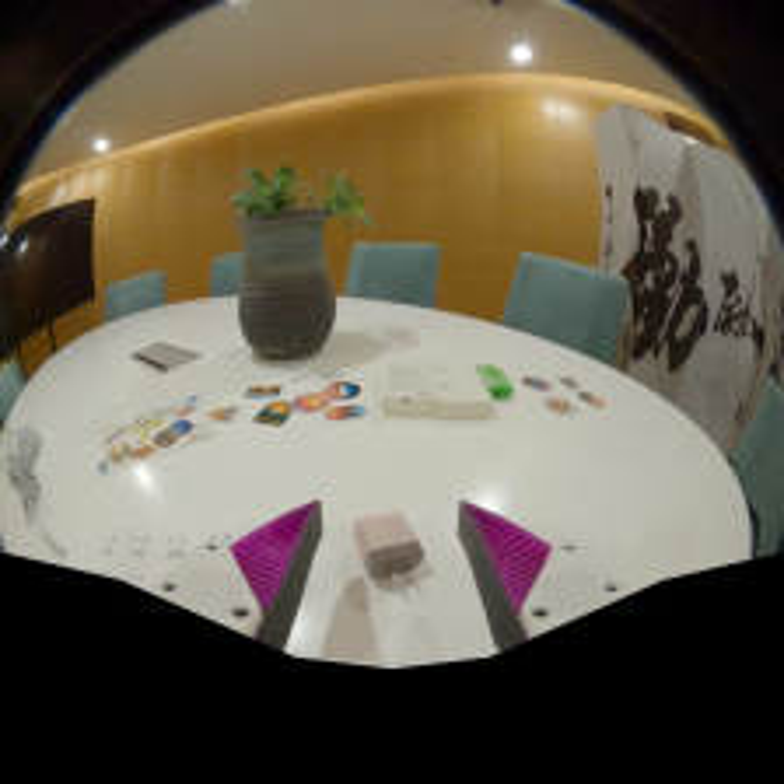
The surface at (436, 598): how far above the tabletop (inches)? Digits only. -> 0.0
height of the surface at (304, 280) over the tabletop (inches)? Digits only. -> 6.1
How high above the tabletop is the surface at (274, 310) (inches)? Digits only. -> 4.3
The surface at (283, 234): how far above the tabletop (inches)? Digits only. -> 9.5
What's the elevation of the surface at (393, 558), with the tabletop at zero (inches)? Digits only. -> 1.2
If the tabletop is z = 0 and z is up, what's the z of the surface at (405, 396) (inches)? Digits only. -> 1.1
